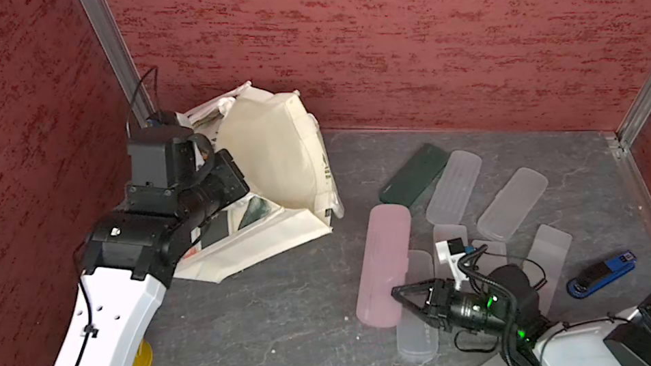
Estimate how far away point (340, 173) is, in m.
1.141
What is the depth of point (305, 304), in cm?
95.1
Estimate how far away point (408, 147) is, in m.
1.207
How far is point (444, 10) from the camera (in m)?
0.996
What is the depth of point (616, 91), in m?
1.166
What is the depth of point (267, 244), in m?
0.824
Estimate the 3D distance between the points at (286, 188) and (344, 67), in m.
0.352
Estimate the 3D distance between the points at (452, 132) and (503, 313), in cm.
61.9
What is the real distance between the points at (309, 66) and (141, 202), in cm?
66.1
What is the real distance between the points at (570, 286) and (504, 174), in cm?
29.4
